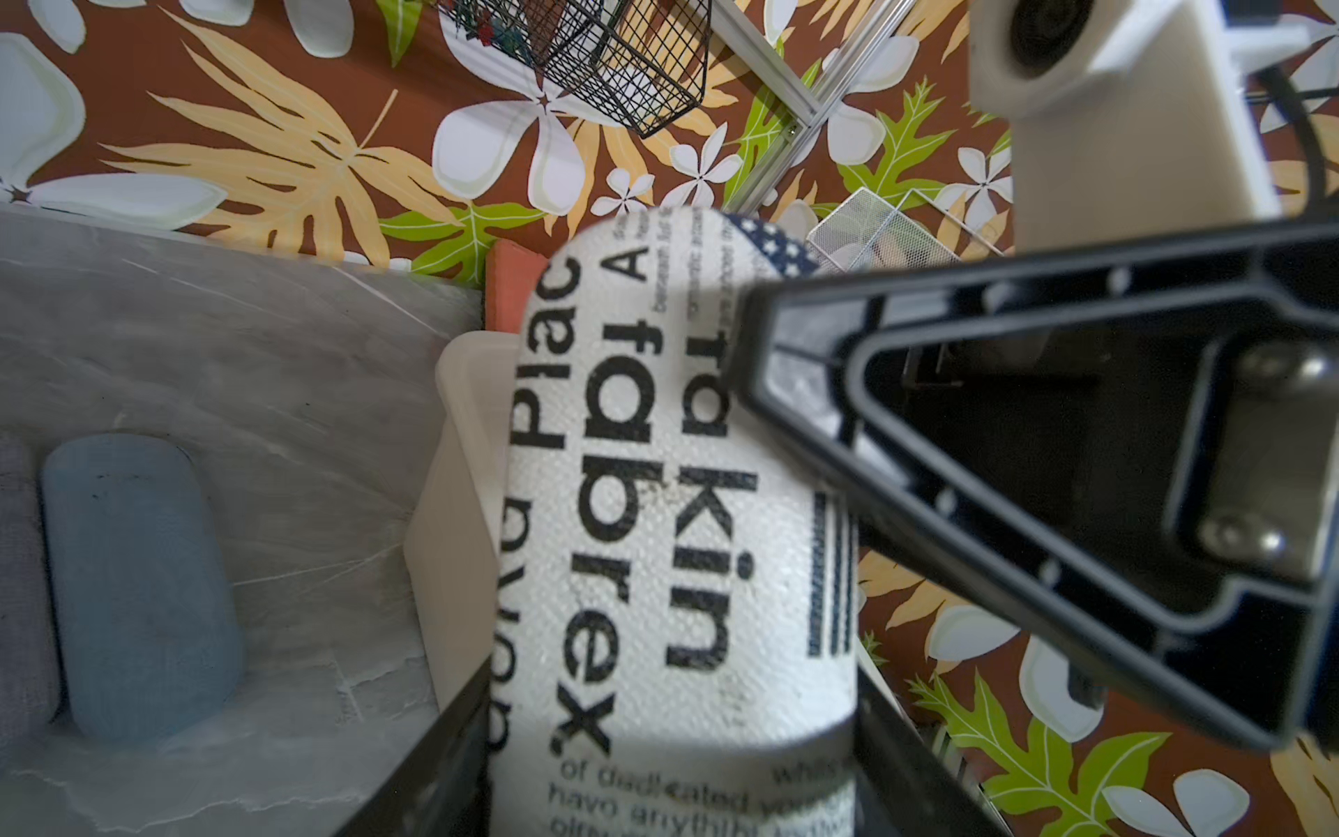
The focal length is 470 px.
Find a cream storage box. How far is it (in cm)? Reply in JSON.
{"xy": [463, 450], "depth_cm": 22.6}
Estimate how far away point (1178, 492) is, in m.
0.064
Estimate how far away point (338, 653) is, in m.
0.292
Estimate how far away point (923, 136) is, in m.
0.612
